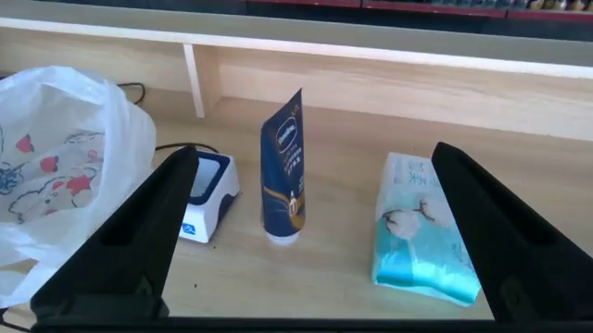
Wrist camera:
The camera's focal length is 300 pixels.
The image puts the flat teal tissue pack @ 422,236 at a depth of 14 inches.
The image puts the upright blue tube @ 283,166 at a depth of 12 inches.
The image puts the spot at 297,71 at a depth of 25 inches.
